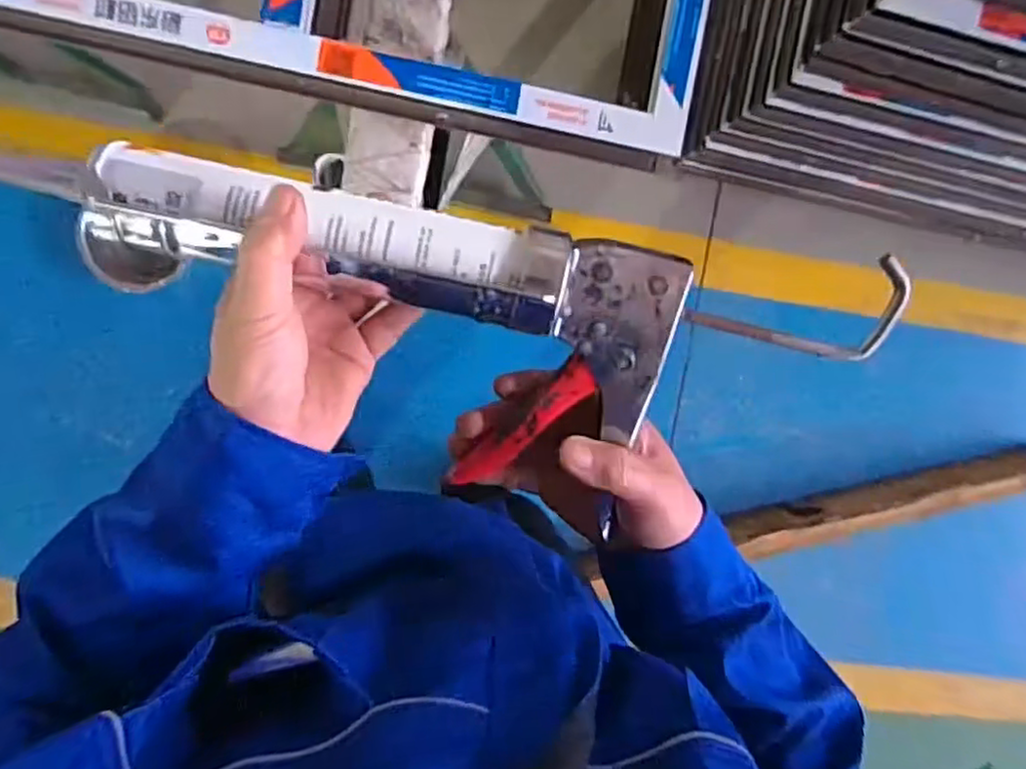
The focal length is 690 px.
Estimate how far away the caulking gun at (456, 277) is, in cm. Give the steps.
Opposite edges: (78, 213), (871, 355)
Physical span ≈ 41.4 cm
Apparent span = √((871 - 78)² + (355 - 213)²) = 806 px
Distance from the camera = focal length × physical span / apparent span = 690 × 41.4 / 806 = 35.4 cm
